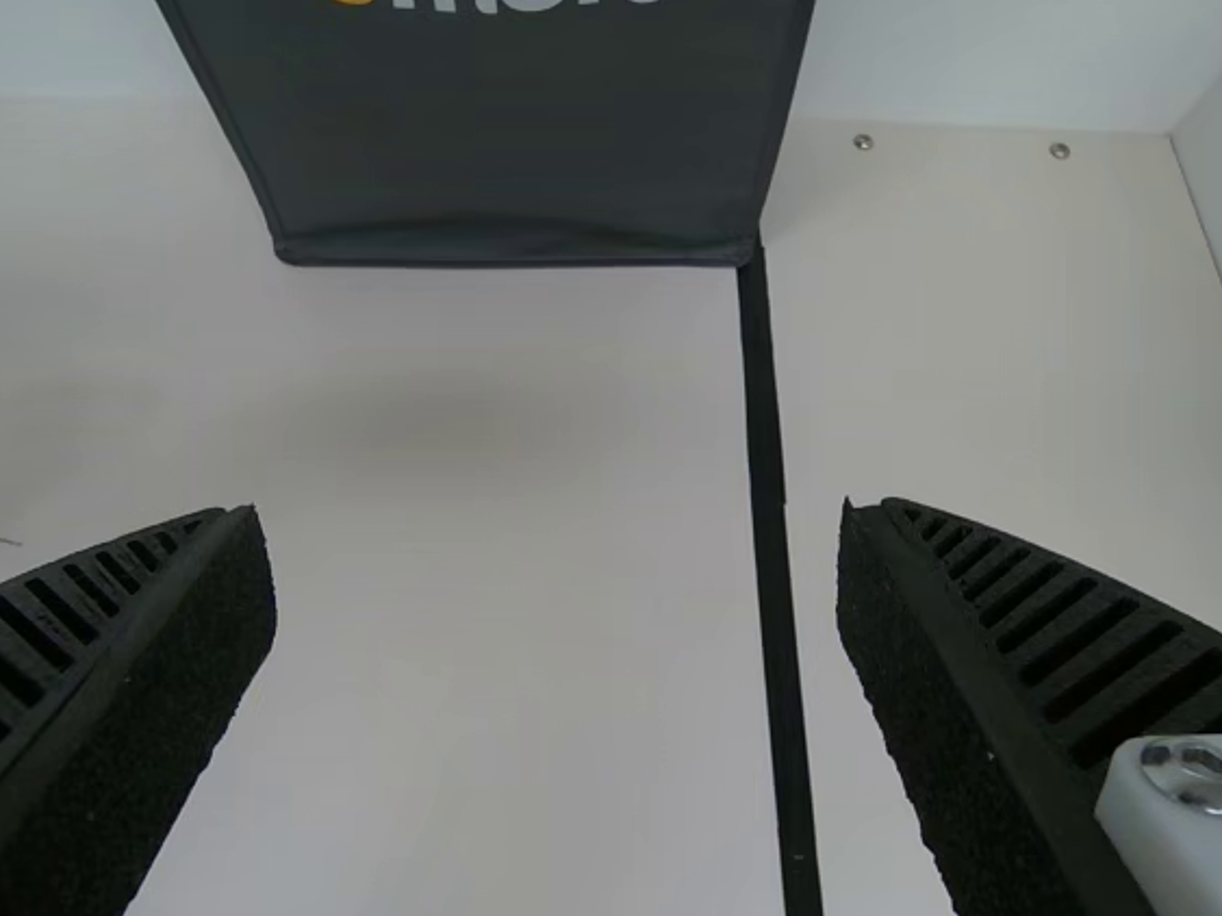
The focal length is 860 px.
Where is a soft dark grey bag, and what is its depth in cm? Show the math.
Location: (508, 148)
Edges: (213, 109), (788, 109)
Apparent size = 788 - 213 = 575 px
Real size: about 29.1 cm
Depth = focal length * real size / apparent size = 860 * 29.1 / 575 = 43.5 cm
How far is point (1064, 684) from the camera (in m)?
0.077
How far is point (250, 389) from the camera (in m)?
0.488
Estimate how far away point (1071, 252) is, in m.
0.558
